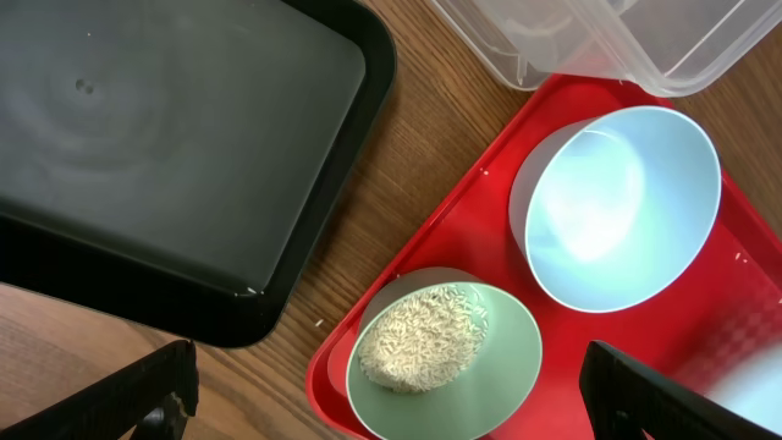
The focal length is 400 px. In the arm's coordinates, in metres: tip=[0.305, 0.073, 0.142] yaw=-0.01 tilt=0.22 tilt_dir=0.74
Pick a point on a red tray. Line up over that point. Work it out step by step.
Red tray: at (699, 328)
Going straight down, the gripper lands at: (349, 201)
Error right in the picture: about 0.280 m
Error up in the picture: about -0.116 m
Picture right, in the arm's axes = (cos(yaw), sin(yaw)) = (cos(-0.01), sin(-0.01)) = (1.000, -0.010)
Picture up, in the arm's axes = (-sin(yaw), cos(yaw)) = (0.010, 1.000)
Move = error right * picture right + error up * picture up = 0.280 * (1.000, -0.010) + (-0.116) * (0.010, 1.000) = (0.279, -0.119) m
Target = tip + move = (0.305, 0.073) + (0.279, -0.119) = (0.584, -0.046) m
Length of the move = sqrt(0.279^2 + (-0.119)^2) = 0.303 m
Lined up before the move (within 0.02 m)? 0.303 >= 0.02, so no
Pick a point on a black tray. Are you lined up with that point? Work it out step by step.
Black tray: at (137, 240)
Going straight down, the gripper lands at: (349, 201)
Error right in the picture: about -0.122 m
Error up in the picture: about -0.018 m
Picture right, in the arm's axes = (cos(yaw), sin(yaw)) = (cos(-0.01), sin(-0.01)) = (1.000, -0.010)
Picture up, in the arm's axes = (-sin(yaw), cos(yaw)) = (0.010, 1.000)
Move = error right * picture right + error up * picture up = -0.122 * (1.000, -0.010) + (-0.018) * (0.010, 1.000) = (-0.122, -0.017) m
Target = tip + move = (0.305, 0.073) + (-0.122, -0.017) = (0.183, 0.056) m
Length of the move = sqrt((-0.122)^2 + (-0.017)^2) = 0.123 m
Lined up (within 0.02 m)? 0.123 >= 0.02, so no
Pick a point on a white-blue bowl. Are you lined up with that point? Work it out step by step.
White-blue bowl: at (617, 185)
Going straight down, the gripper lands at: (349, 201)
Error right in the picture: about 0.177 m
Error up in the picture: about 0.006 m
Picture right, in the arm's axes = (cos(yaw), sin(yaw)) = (cos(-0.01), sin(-0.01)) = (1.000, -0.010)
Picture up, in the arm's axes = (-sin(yaw), cos(yaw)) = (0.010, 1.000)
Move = error right * picture right + error up * picture up = 0.177 * (1.000, -0.010) + 0.006 * (0.010, 1.000) = (0.177, 0.004) m
Target = tip + move = (0.305, 0.073) + (0.177, 0.004) = (0.482, 0.077) m
Length of the move = sqrt(0.177^2 + 0.004^2) = 0.177 m
Lined up (within 0.02 m)? 0.177 >= 0.02, so no
